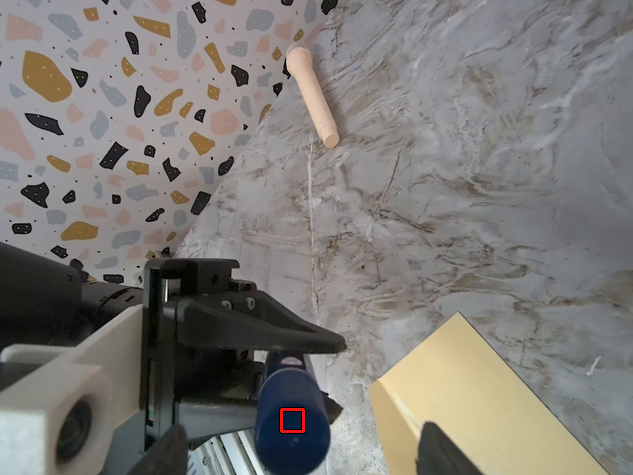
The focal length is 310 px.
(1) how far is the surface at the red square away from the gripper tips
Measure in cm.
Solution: 1.0 cm
